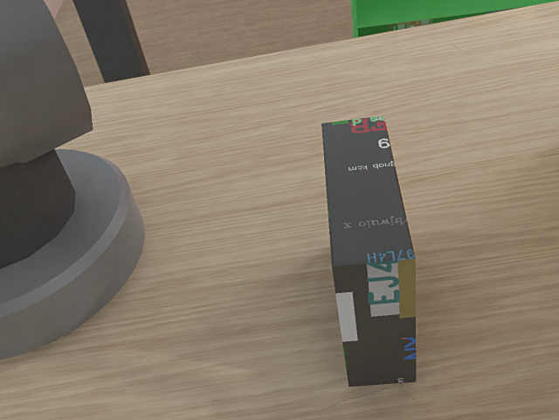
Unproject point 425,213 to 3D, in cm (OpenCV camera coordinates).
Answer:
(7.9, 0.2, 32.2)

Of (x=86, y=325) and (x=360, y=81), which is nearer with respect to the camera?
(x=86, y=325)

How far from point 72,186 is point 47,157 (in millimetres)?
34

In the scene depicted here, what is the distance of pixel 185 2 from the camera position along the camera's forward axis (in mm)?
3109

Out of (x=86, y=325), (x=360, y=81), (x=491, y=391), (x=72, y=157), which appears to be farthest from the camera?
(x=360, y=81)

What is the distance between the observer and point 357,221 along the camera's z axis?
0.215 metres

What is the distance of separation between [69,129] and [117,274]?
0.077 meters

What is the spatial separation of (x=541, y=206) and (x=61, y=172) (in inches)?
9.88

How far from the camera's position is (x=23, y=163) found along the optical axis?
27.4 centimetres

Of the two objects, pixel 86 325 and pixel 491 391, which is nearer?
pixel 491 391

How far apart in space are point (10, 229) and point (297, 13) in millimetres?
2680

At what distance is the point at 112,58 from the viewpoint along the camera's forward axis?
213.7 centimetres

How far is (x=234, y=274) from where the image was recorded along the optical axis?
0.310 metres

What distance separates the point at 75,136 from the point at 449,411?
0.206 m

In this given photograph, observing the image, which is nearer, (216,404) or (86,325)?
(216,404)

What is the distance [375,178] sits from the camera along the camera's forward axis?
232 millimetres

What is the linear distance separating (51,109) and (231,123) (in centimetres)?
17.7

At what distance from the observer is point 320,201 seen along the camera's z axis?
34.2 cm

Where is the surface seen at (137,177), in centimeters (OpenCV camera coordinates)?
(-9.3, -2.1, 38.9)

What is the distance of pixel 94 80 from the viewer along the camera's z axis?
8.476 ft

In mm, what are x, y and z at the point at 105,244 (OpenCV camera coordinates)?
(-86, 17, 294)

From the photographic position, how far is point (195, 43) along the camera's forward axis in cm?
271.3

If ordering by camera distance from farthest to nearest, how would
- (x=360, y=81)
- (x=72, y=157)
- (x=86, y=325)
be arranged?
(x=360, y=81) → (x=72, y=157) → (x=86, y=325)
